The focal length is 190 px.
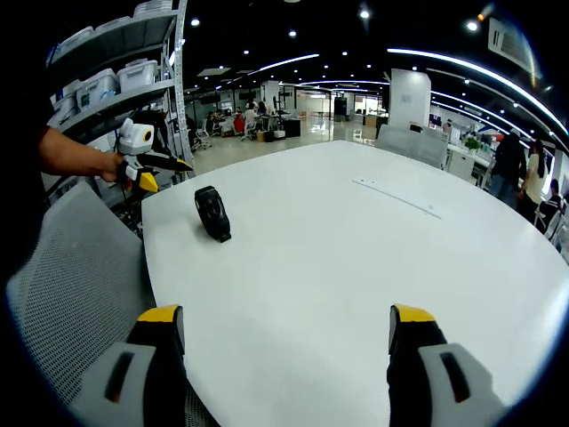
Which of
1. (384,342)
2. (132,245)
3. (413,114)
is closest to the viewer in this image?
(384,342)

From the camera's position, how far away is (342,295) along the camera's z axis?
9.06 inches

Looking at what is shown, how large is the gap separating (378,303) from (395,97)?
5312 mm

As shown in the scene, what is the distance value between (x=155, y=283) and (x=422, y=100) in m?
5.452

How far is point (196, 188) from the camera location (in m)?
0.551

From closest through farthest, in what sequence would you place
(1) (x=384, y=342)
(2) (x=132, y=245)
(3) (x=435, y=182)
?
(1) (x=384, y=342) → (2) (x=132, y=245) → (3) (x=435, y=182)

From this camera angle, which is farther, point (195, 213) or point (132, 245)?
point (195, 213)

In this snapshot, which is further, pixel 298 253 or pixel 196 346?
pixel 298 253

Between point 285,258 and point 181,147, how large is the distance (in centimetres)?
103.9

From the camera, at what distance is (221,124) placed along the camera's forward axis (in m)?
5.016

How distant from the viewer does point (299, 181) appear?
1.780 feet

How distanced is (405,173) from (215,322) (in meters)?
0.760

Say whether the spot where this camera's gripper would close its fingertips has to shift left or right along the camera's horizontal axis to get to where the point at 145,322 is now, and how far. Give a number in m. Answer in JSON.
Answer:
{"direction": "left", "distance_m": 0.082}

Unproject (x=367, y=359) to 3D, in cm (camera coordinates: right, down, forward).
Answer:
(9.0, 15.4, 15.1)

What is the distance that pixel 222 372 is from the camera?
146mm

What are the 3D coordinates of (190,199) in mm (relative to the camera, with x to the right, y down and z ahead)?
(-272, -60, 484)

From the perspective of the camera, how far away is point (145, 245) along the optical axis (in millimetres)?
322

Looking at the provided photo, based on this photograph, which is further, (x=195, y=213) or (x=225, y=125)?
(x=225, y=125)

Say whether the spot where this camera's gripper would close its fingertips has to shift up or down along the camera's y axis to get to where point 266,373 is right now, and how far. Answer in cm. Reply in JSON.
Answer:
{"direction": "down", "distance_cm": 9.9}

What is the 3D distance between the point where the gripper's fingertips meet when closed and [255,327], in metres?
0.106

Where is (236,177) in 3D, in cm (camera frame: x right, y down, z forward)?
(-16.4, -14.3, 59.9)

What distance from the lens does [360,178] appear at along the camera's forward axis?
55.7 cm

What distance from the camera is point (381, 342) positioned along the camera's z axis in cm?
16.5

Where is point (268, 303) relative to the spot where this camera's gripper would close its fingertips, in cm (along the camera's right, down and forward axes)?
(-2.7, 4.6, 10.1)

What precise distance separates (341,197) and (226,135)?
5755mm

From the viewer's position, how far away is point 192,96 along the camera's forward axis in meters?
4.688

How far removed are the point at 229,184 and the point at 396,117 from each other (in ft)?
16.259
